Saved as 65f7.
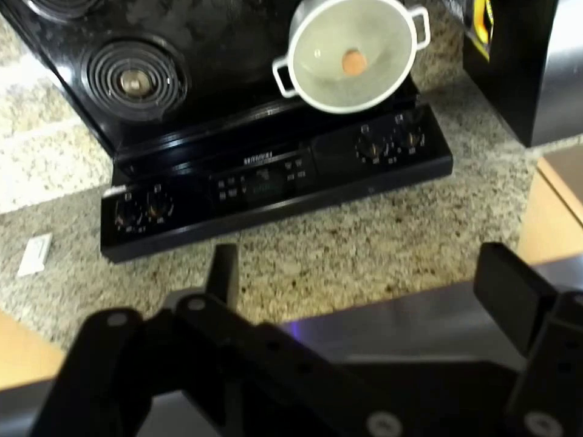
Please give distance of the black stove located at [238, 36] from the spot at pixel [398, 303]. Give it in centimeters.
77.5 centimeters

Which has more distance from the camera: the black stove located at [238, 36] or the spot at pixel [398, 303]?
The black stove located at [238, 36]

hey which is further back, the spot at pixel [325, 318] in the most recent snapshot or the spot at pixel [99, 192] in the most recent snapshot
The spot at pixel [99, 192] in the most recent snapshot

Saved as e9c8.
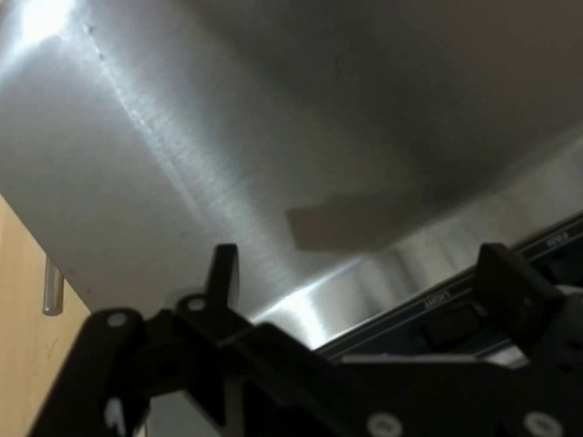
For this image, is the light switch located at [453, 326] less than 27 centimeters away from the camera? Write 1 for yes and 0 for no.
1

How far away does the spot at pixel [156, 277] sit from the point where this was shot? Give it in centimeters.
20.0 centimeters

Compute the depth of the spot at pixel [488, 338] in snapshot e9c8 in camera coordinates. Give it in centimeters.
16.1 centimeters

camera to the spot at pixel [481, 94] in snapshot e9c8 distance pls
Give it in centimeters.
15.9 centimeters

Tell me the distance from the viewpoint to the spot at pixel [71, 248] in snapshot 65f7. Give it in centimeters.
109.2 centimeters

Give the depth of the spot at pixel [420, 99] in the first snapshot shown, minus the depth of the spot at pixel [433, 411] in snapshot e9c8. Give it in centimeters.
88.4 centimeters

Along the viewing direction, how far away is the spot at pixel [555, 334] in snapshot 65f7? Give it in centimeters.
9.8 centimeters

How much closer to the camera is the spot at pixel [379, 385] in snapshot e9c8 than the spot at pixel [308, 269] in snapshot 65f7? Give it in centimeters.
81.4 centimeters

